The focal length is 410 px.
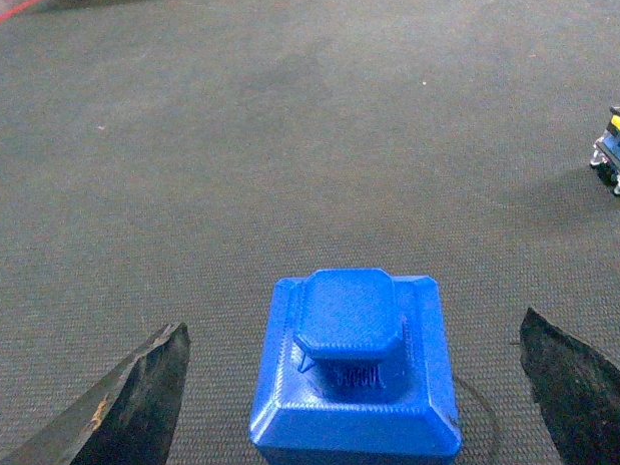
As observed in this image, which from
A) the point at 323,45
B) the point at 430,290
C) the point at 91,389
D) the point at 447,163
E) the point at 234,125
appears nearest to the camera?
the point at 91,389

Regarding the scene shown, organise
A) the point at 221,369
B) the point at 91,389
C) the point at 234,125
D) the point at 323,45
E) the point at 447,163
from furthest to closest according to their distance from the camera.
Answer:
1. the point at 323,45
2. the point at 234,125
3. the point at 447,163
4. the point at 221,369
5. the point at 91,389

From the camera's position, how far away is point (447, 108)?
316mm

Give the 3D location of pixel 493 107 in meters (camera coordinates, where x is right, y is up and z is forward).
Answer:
(0.139, 0.094, 0.308)

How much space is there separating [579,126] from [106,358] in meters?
0.32

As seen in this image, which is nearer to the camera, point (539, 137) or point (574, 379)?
point (574, 379)

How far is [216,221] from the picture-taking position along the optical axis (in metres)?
0.25

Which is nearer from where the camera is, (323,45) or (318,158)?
(318,158)

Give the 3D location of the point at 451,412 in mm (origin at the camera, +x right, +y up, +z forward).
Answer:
(29, -36, 80)

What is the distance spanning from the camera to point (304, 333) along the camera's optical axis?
0.08 meters

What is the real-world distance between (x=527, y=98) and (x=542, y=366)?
27.9cm

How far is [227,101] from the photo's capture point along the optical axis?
377 millimetres

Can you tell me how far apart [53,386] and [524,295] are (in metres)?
0.22

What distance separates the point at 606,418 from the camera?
0.07 meters

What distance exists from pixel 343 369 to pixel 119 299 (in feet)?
0.57

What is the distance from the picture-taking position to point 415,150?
27.8 cm

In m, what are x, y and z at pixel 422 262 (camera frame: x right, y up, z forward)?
(0.057, -0.015, 0.206)

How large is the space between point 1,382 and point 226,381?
11.0 centimetres

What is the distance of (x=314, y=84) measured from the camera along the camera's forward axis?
1.244 feet

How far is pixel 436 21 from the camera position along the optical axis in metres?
0.47

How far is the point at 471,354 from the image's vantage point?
167 millimetres

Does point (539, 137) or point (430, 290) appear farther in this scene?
point (539, 137)

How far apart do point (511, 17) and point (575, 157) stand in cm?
28.0
